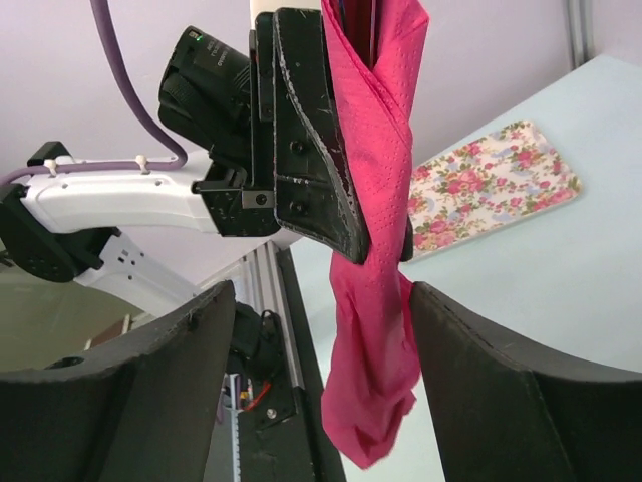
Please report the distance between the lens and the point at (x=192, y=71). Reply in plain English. About 247 millimeters from the camera.
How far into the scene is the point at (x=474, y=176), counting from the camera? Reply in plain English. It's roughly 687 millimeters from the lens.
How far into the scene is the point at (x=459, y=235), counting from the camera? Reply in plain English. 626 millimeters.
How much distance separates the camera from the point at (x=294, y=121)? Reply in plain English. About 179 millimeters.
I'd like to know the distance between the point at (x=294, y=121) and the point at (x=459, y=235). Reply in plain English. Somewhere around 504 millimeters.
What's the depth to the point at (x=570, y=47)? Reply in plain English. Estimated at 751 millimeters.
